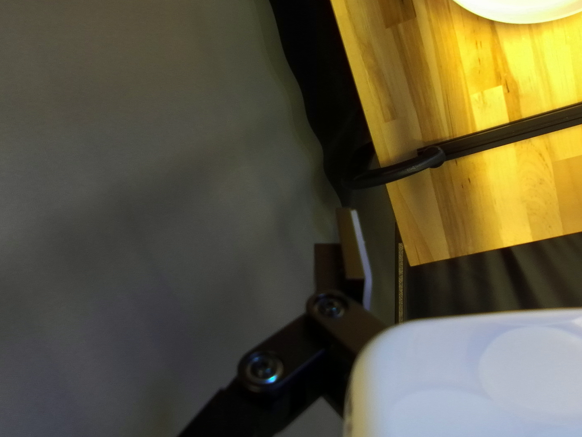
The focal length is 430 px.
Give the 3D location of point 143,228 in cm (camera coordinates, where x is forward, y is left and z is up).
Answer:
(31.5, 10.7, -0.7)

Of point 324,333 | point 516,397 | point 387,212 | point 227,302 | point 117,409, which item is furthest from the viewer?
point 387,212

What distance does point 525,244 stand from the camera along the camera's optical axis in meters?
0.540

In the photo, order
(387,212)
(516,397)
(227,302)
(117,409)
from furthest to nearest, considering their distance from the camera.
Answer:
(387,212) → (227,302) → (117,409) → (516,397)

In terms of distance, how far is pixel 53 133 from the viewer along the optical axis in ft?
0.895

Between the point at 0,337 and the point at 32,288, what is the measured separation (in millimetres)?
30

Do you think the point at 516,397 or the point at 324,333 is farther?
the point at 324,333

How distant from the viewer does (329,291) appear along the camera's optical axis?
0.109 meters

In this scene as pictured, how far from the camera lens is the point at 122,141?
317 mm

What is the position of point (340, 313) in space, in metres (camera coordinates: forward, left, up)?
(0.101, -0.012, -0.022)

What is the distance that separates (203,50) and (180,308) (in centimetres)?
25.4

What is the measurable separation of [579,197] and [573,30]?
0.185 metres

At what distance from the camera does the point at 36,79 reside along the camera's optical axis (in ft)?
0.893

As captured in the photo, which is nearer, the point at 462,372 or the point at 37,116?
the point at 462,372

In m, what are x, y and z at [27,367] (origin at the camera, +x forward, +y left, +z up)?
(0.228, 0.138, -0.078)

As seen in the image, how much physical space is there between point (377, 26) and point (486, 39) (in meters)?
0.118

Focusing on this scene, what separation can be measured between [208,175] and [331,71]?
8.76 inches

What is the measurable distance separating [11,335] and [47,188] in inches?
3.36

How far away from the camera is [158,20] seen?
383 mm

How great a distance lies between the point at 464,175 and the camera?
525 millimetres

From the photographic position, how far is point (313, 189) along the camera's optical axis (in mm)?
553

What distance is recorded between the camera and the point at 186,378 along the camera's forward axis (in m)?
0.314
